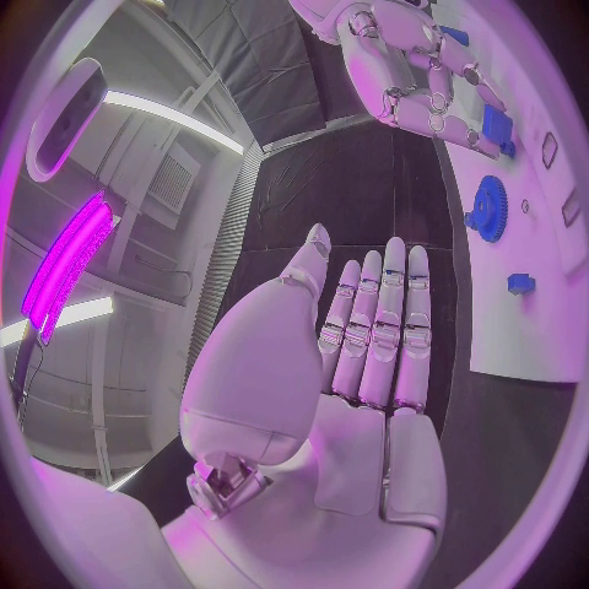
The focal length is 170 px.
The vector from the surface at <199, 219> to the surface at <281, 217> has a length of 117.8 centimeters.
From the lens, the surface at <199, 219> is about 160.0 centimeters away.
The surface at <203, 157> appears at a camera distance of 162.9 centimeters.
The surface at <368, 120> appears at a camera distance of 84.3 centimeters.
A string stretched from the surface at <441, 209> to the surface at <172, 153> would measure 232.7 centimeters.
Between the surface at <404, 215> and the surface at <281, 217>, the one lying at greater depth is the surface at <281, 217>.
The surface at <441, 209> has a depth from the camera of 52.5 centimeters.
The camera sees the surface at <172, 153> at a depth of 128.3 centimeters.
